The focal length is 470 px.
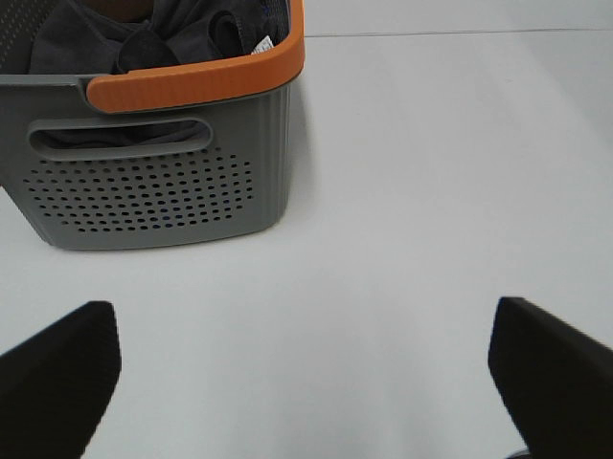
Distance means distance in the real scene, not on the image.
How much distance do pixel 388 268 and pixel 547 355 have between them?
33.9cm

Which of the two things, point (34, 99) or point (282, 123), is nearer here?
point (34, 99)

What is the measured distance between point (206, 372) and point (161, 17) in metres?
0.405

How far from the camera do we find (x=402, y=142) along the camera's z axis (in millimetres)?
552

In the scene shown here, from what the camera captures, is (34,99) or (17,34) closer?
(34,99)

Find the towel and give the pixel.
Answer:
(124,38)

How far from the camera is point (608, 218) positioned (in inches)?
18.88

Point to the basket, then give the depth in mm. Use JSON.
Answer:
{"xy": [152, 192], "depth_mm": 378}

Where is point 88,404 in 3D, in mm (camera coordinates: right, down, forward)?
(-47, 43, 105)

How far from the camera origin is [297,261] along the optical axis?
438 mm

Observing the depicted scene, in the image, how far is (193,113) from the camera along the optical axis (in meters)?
0.321

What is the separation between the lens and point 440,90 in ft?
2.041

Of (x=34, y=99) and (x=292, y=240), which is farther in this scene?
(x=292, y=240)

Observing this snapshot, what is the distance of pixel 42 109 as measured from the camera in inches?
11.96

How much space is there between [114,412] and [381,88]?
0.477 metres

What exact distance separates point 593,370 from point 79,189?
1.192ft

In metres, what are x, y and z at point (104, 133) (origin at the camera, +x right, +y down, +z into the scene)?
(-0.141, -0.053, 0.337)

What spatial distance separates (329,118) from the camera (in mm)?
579

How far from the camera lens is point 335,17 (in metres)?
0.746
